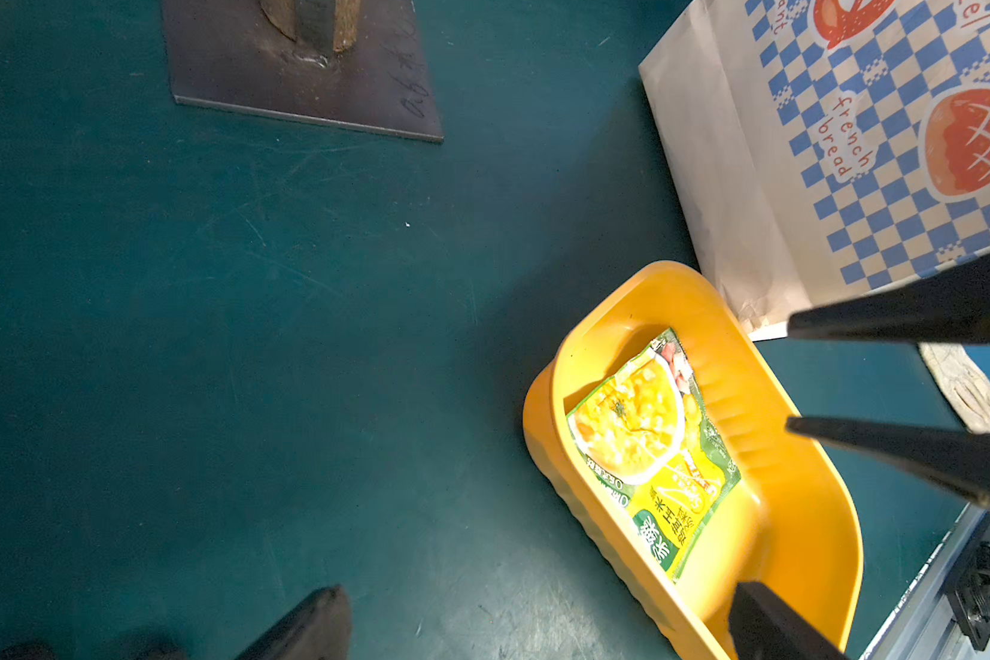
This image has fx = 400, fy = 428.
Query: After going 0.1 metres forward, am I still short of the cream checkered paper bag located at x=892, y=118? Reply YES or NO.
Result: YES.
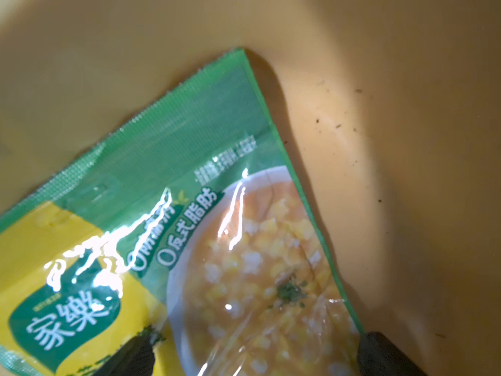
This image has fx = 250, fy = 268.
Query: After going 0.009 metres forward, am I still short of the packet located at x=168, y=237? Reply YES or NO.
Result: YES.
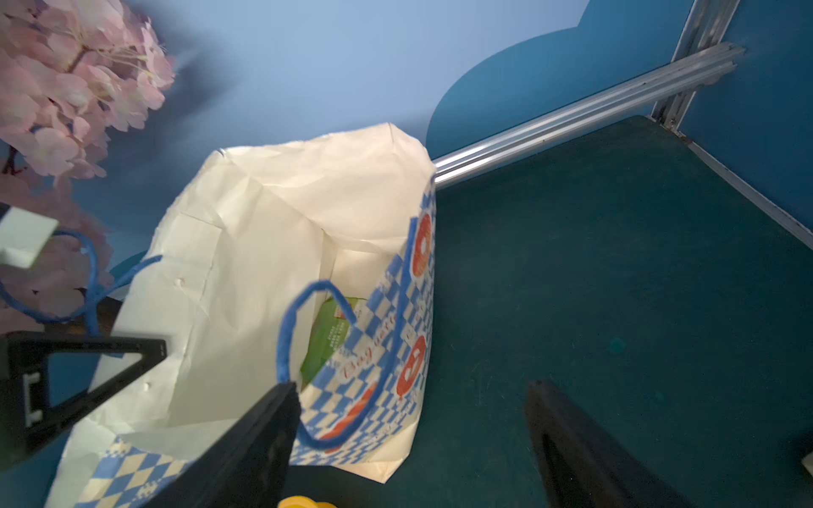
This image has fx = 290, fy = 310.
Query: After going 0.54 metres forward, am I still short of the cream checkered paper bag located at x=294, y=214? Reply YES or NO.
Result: NO.
